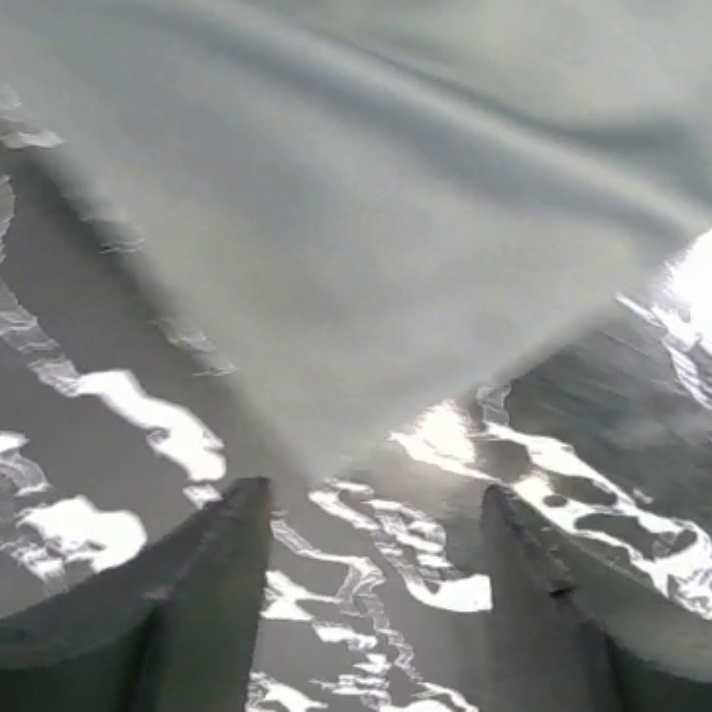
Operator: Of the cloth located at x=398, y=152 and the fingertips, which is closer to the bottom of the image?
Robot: The fingertips.
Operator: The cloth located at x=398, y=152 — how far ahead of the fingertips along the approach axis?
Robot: Approximately 125 mm.
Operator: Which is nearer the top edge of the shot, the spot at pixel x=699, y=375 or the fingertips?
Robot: The spot at pixel x=699, y=375.
